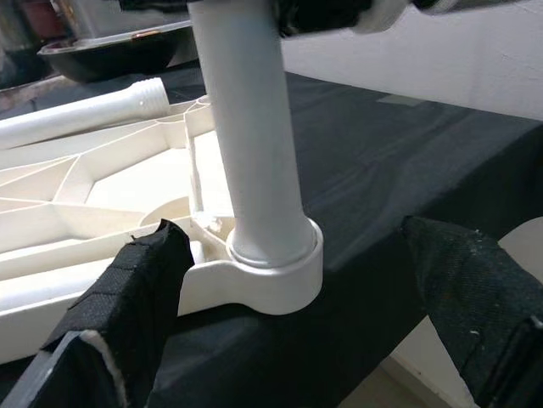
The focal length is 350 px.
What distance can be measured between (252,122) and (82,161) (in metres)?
0.270

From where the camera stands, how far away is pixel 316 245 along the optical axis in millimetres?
192

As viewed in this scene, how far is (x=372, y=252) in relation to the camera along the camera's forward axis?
232 mm

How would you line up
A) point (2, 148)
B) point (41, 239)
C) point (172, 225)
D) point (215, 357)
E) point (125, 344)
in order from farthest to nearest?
point (2, 148), point (41, 239), point (215, 357), point (172, 225), point (125, 344)

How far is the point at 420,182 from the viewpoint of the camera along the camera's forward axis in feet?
0.950

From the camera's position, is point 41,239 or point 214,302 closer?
point 214,302

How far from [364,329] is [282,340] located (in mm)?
73

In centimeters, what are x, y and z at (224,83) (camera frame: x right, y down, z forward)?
(-2.0, -4.8, 13.6)

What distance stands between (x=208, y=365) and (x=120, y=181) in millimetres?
231

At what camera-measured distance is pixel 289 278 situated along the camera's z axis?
0.594 feet

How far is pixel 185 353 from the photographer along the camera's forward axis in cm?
18.3

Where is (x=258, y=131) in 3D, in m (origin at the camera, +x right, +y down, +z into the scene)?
(-0.007, -0.031, 0.146)

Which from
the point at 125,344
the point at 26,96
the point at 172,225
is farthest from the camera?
the point at 26,96

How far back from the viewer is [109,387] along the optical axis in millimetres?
61

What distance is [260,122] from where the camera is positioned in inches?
5.66

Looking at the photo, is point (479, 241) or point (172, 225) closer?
point (479, 241)

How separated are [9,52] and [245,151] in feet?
3.569

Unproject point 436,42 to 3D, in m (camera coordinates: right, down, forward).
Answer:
(0.201, -0.200, 0.423)

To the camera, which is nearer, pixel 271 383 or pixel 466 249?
pixel 466 249

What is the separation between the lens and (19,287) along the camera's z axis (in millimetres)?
191

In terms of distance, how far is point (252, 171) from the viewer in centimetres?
15.5

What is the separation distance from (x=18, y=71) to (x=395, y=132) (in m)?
1.025
